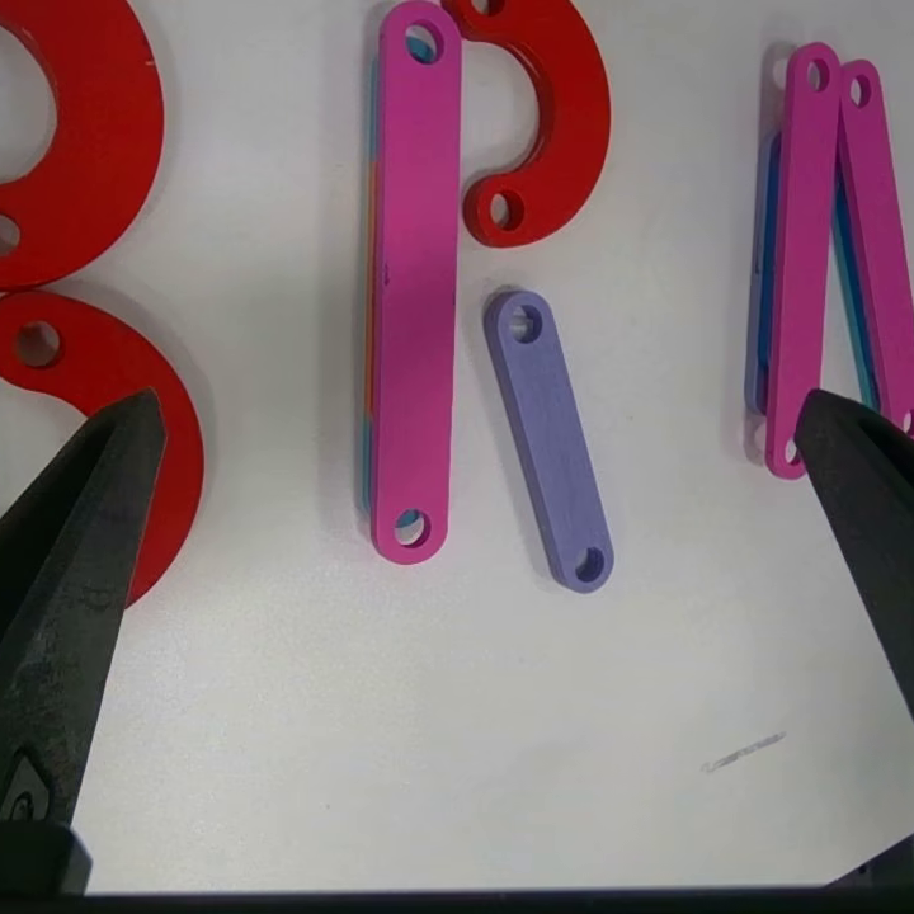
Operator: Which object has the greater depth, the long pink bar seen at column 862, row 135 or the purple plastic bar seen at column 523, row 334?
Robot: long pink bar
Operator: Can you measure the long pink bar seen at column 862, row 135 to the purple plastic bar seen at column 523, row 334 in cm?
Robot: 13.5
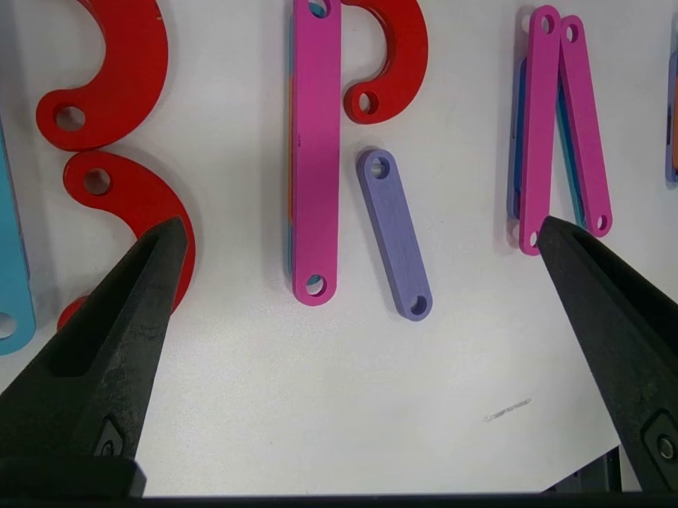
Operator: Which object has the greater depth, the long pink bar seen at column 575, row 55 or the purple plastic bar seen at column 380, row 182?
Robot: long pink bar
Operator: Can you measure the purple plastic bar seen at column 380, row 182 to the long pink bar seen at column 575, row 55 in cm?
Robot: 14.1
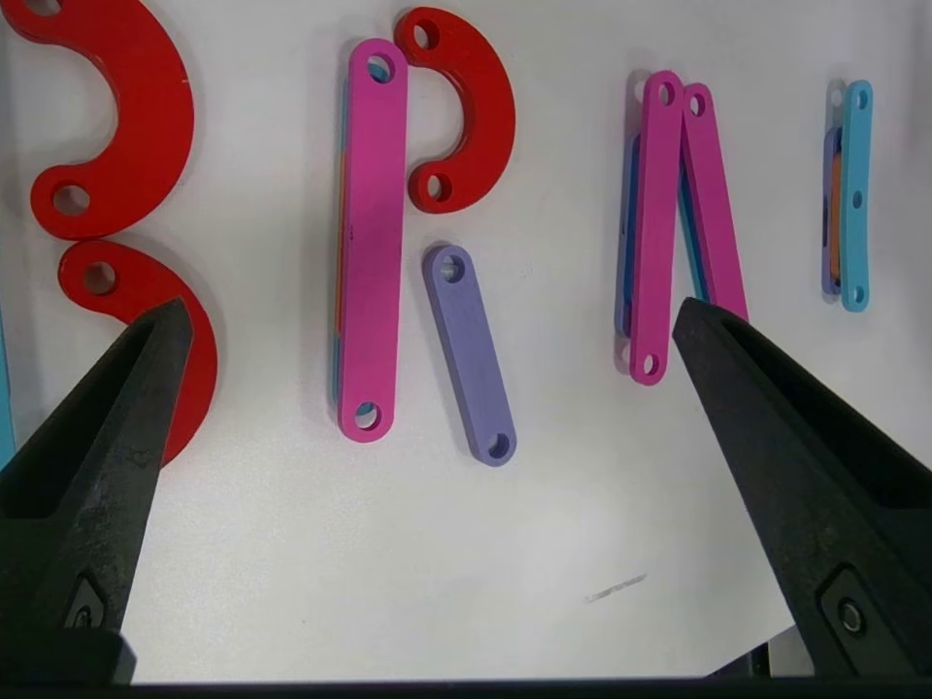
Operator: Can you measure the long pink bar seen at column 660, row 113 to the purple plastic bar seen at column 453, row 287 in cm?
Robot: 12.0
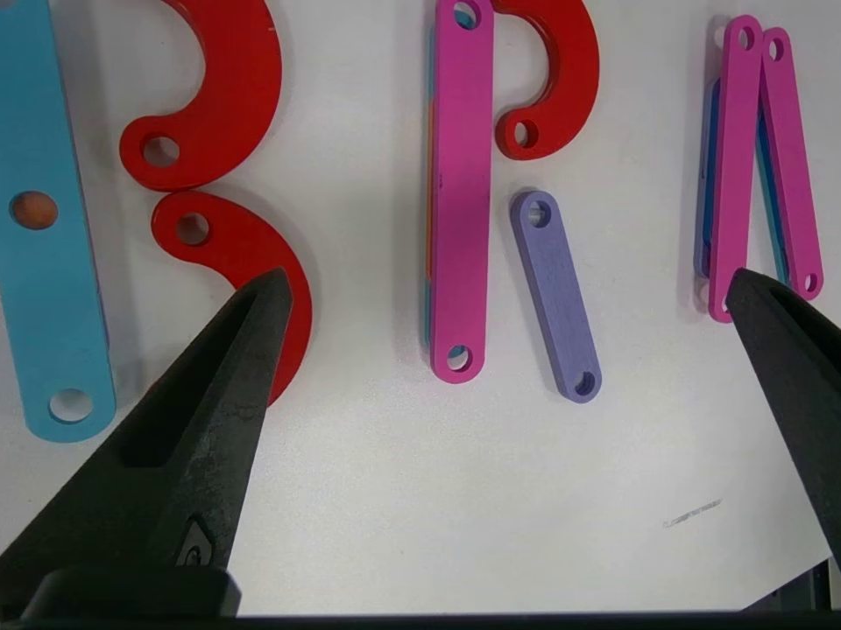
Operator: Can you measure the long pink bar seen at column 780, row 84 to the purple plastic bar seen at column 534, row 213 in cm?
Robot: 13.5
